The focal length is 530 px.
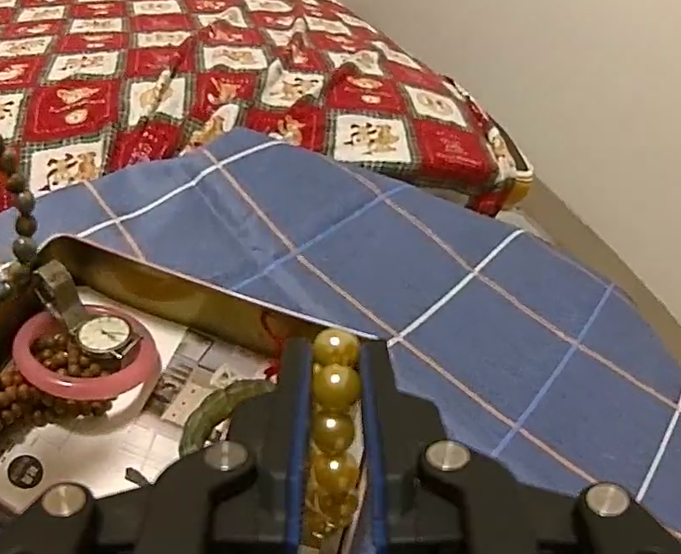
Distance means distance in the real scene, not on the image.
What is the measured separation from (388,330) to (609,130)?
126.6cm

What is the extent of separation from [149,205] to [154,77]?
21.4cm

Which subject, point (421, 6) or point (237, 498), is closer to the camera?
point (237, 498)

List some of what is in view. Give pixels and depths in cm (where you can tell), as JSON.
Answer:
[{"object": "blue checked tabletop", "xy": [517, 324], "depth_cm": 35.2}, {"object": "pink bangle", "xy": [86, 363]}, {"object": "golden bead bracelet", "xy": [334, 414]}]

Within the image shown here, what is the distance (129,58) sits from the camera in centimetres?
52.1

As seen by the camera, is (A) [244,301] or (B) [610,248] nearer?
(A) [244,301]

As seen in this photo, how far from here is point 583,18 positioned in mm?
1245

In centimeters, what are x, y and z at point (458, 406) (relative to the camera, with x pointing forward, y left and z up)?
(29.8, -6.9, -7.7)

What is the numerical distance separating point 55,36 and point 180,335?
528mm

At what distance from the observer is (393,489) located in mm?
77

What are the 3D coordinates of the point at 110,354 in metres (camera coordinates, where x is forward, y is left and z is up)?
(0.253, 0.119, -0.042)

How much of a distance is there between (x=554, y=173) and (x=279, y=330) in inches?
57.09

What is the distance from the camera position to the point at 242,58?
0.567 metres

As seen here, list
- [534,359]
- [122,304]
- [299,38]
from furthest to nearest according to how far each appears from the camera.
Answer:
[299,38], [534,359], [122,304]

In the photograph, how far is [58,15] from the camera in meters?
0.654

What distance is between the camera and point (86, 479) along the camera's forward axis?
0.219 meters

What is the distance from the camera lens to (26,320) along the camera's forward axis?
0.846 ft

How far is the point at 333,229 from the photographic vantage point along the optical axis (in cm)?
37.8
